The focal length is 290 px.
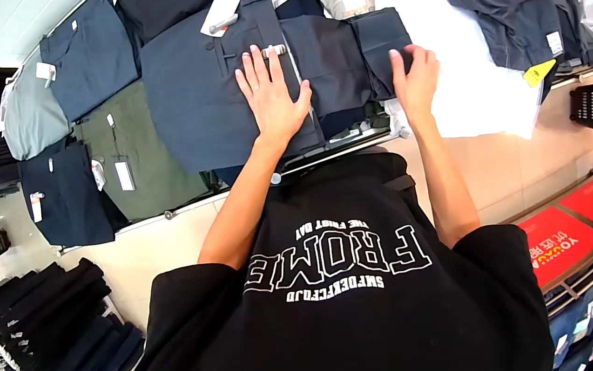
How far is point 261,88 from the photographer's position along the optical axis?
0.464 m

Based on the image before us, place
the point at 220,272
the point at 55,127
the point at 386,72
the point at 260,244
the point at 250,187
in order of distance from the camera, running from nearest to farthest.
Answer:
the point at 220,272 < the point at 260,244 < the point at 250,187 < the point at 386,72 < the point at 55,127

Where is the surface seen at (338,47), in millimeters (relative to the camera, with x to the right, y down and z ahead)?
(80, -253, 484)

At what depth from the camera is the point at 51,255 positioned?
5.836 ft

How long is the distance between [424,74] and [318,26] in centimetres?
20.7

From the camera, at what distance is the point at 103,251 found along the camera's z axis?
1.656 meters

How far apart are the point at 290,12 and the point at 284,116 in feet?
0.666

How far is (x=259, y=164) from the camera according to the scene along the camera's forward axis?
0.446m

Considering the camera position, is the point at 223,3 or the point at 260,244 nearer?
the point at 260,244

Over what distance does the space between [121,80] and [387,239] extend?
2.136 feet

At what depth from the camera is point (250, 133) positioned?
497 mm

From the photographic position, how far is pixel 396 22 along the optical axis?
471 mm

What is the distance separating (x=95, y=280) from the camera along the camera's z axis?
1593 millimetres

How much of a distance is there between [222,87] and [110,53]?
351 mm

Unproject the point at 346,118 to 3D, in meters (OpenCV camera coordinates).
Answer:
(0.095, -0.126, 0.526)

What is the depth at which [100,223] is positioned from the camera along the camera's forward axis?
2.193 feet

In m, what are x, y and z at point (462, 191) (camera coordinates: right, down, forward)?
(0.262, 0.012, 0.399)

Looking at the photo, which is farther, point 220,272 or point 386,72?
point 386,72

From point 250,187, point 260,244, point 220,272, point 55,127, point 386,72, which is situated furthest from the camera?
point 55,127

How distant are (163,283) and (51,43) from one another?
0.758 m

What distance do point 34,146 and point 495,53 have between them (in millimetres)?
1245

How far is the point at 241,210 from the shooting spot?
42.0cm
